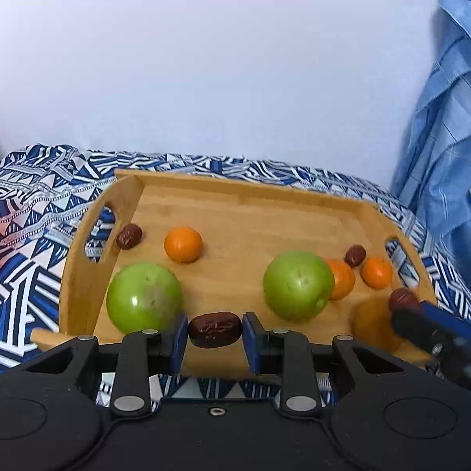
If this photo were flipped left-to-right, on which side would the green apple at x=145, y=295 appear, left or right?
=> right
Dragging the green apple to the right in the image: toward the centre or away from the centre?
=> toward the centre
